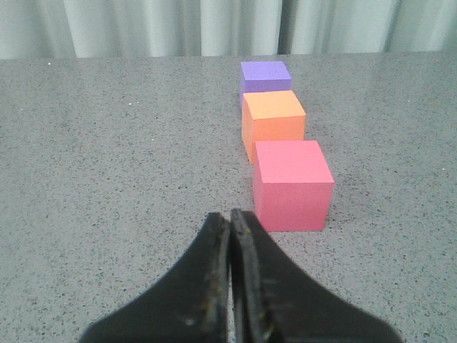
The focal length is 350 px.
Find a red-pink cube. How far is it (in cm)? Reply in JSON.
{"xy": [294, 181], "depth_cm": 28.8}
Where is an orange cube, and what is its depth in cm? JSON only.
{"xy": [273, 114], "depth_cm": 37.3}
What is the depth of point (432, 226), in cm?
33.1
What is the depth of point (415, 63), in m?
0.648
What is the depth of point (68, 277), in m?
0.283
